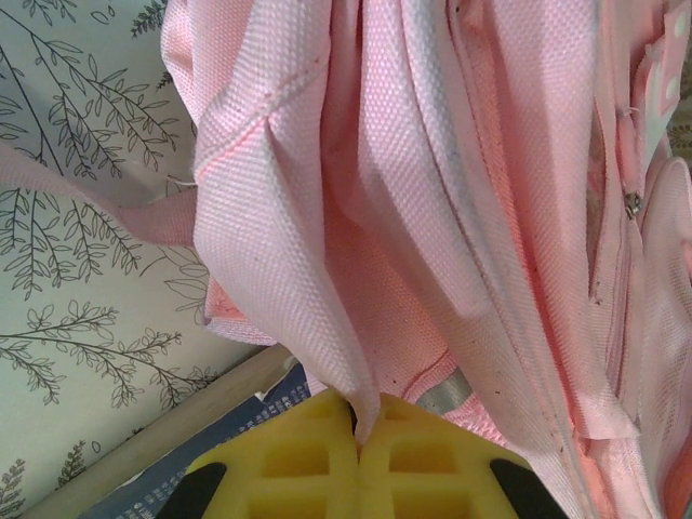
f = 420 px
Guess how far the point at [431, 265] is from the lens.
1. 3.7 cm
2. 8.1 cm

2

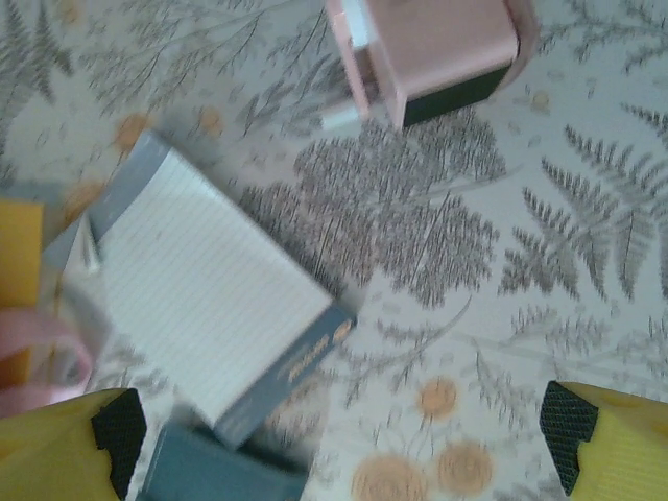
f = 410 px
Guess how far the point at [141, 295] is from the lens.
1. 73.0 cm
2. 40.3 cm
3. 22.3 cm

3

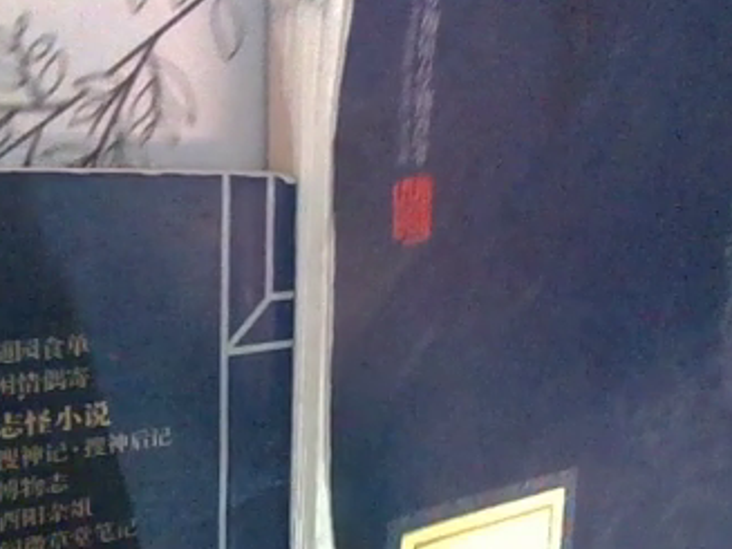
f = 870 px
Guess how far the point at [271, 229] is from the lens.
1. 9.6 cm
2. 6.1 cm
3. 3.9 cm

1

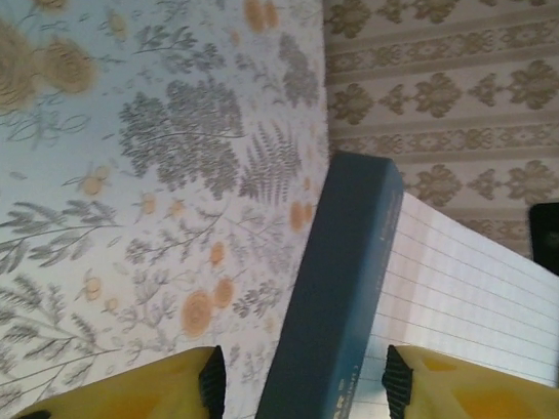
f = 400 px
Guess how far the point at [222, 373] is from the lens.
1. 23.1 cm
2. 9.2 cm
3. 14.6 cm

2

